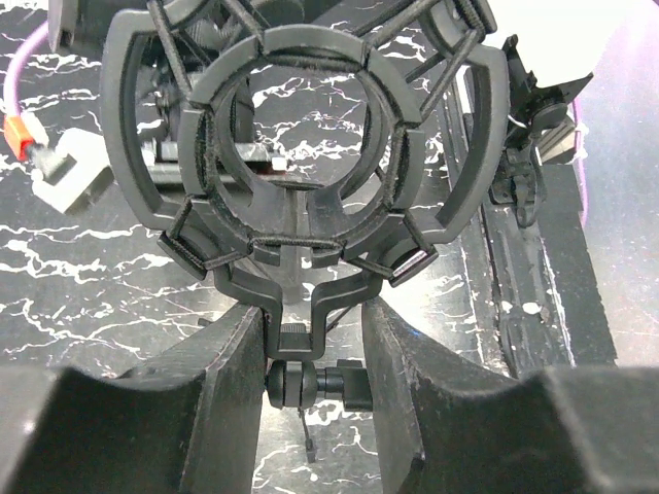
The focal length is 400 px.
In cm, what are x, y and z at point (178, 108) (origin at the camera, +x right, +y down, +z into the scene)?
(-9.1, -9.0, 25.4)

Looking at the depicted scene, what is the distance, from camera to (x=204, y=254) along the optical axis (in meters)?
0.116

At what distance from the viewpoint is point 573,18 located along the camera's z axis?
323 millimetres

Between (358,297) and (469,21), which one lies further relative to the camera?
(358,297)

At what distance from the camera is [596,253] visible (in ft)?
1.593

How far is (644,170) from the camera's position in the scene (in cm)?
51.9

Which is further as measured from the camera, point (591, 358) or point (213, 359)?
point (591, 358)

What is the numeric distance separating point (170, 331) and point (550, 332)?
1.409ft

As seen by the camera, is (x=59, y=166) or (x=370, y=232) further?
(x=59, y=166)

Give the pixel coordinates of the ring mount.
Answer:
[309, 154]

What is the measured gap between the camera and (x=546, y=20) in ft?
1.123

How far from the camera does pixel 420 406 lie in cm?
6.3

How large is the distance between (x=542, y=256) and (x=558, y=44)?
239 millimetres

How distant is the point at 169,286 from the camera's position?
45.4 cm

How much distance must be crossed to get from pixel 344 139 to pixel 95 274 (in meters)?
0.337

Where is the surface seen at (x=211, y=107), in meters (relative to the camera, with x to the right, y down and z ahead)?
(-0.026, -0.034, 0.096)

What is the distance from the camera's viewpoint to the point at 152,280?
45.5 cm
